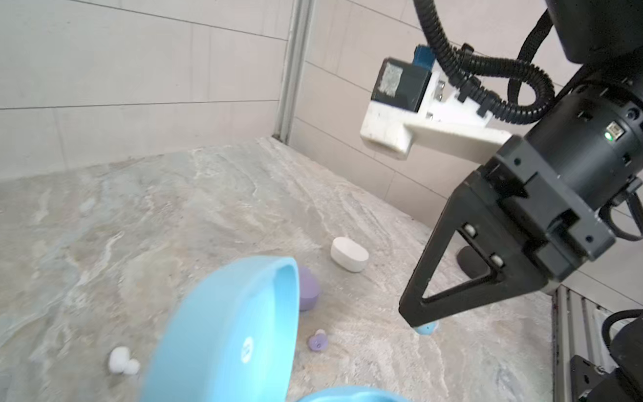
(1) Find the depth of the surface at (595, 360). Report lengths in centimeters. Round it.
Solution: about 43 cm
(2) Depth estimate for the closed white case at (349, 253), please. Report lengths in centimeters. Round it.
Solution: about 48 cm
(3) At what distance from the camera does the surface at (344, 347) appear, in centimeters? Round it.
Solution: about 36 cm
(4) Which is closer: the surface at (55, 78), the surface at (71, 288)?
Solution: the surface at (71, 288)
